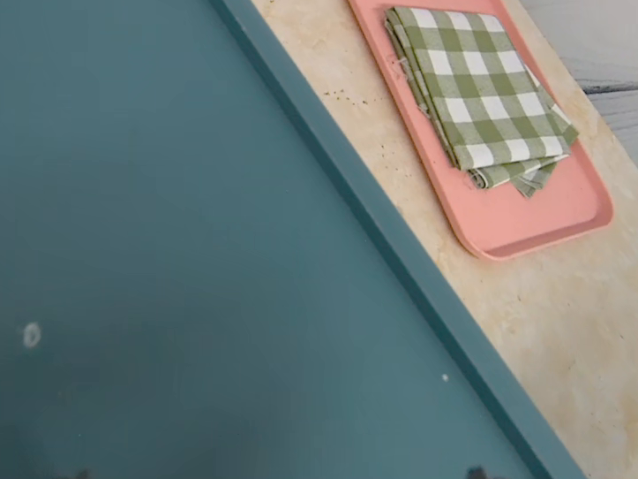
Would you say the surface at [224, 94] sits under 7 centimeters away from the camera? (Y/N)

N

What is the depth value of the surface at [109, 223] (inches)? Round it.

About 5 inches from the camera.

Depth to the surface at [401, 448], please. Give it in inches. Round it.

The depth is 6 inches.

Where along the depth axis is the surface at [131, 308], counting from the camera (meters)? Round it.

Its depth is about 0.13 meters.

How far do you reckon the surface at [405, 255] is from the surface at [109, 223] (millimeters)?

I'd say 73 millimeters.

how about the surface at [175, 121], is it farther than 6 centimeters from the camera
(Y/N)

Y

